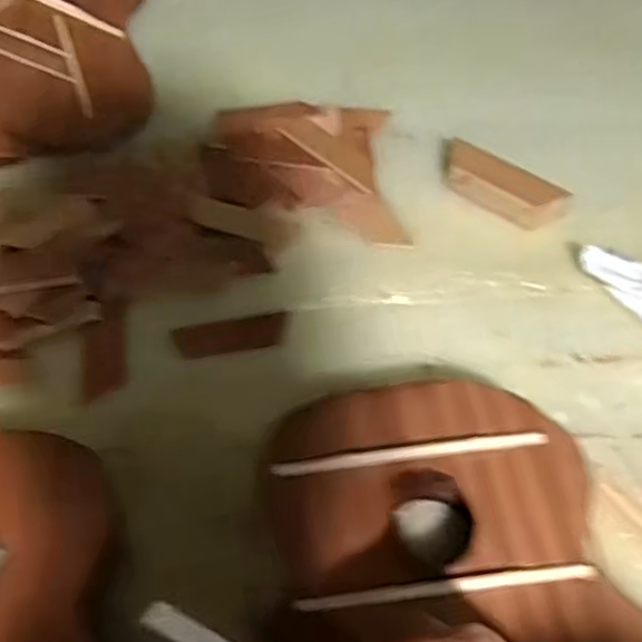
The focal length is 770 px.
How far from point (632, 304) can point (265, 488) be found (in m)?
0.333

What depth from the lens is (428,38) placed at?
85.2 cm

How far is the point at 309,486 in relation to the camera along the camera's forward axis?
49.8cm

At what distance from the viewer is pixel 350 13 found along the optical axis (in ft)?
2.758

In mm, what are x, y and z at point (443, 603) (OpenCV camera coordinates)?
(71, 167, 462)

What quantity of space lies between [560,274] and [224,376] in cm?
28.4

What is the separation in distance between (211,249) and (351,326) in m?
0.131

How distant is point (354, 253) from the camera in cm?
64.4

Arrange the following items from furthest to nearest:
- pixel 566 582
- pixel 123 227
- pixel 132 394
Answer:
pixel 123 227 → pixel 132 394 → pixel 566 582

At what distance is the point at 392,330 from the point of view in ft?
2.015

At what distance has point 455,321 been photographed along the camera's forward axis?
0.619 m

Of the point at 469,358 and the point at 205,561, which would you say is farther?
the point at 469,358

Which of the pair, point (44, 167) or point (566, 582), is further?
point (44, 167)

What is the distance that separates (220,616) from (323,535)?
0.269 ft

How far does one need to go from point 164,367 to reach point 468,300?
9.75 inches

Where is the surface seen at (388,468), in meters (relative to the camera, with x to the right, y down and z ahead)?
(0.043, 0.095, 0.502)

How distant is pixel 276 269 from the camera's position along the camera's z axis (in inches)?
24.83

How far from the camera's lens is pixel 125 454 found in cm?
53.7

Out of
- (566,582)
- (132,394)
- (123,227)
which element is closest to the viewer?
(566,582)

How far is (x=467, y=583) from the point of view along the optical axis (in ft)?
1.534

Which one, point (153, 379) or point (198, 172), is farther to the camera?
point (198, 172)

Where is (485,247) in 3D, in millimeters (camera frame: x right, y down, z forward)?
(136, -61, 667)

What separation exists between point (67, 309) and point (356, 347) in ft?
0.755
